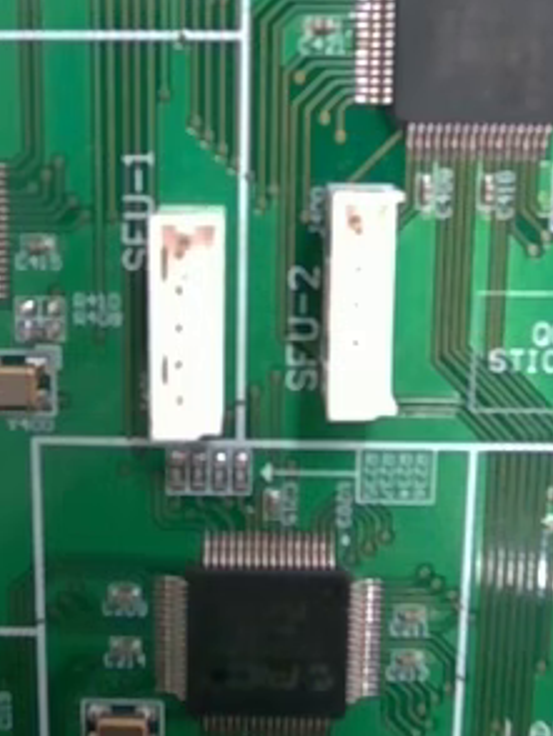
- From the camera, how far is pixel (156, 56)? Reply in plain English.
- Pixel (156, 56) is at a depth of 0.05 meters.
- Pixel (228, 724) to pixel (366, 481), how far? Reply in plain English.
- In the real scene, pixel (228, 724) and pixel (366, 481) are separated by 0.02 meters, point to point.
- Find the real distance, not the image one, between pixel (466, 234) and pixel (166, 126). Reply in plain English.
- The vector from pixel (466, 234) to pixel (166, 126) has a length of 0.02 meters.
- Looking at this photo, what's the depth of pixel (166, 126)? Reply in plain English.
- The photo places pixel (166, 126) at a depth of 0.05 meters.
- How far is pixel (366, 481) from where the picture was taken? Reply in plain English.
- The depth of pixel (366, 481) is 0.06 meters.
